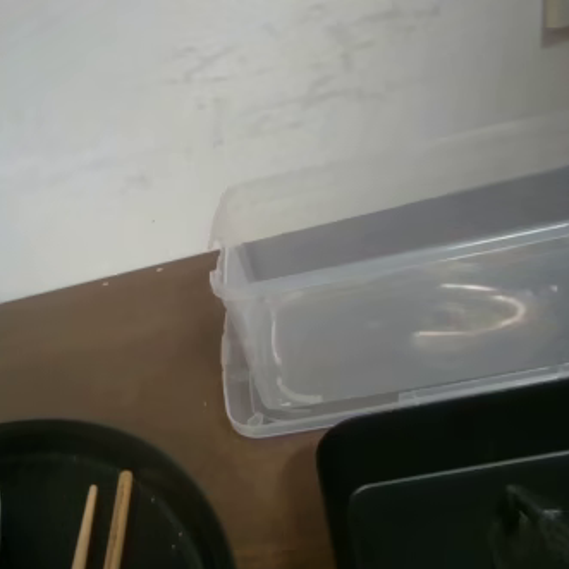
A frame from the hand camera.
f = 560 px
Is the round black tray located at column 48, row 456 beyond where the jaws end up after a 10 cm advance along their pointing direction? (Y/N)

Y

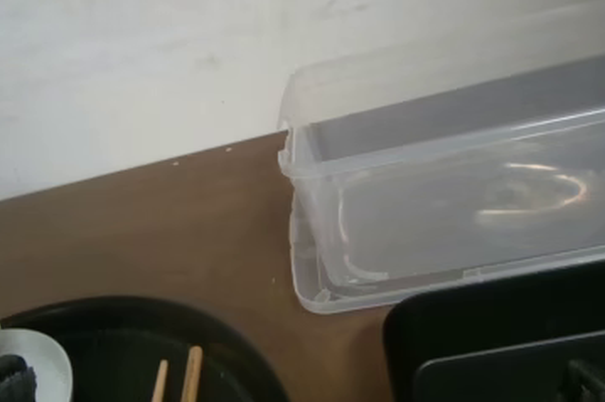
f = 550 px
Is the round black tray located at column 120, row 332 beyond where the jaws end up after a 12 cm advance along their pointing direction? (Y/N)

Y

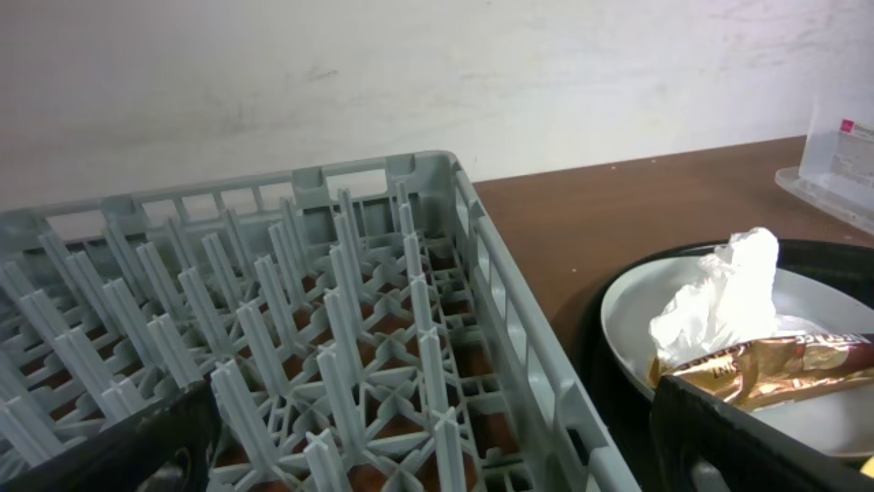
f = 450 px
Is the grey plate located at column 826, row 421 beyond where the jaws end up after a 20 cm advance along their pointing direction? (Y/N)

N

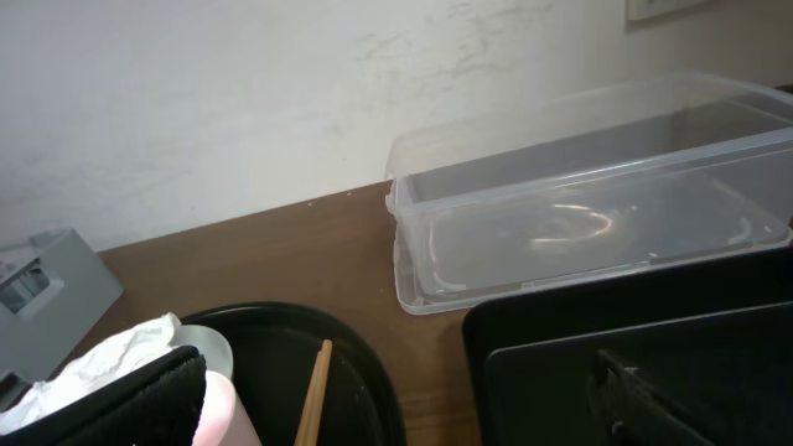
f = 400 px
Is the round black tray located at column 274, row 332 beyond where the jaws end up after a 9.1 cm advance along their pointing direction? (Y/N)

Y

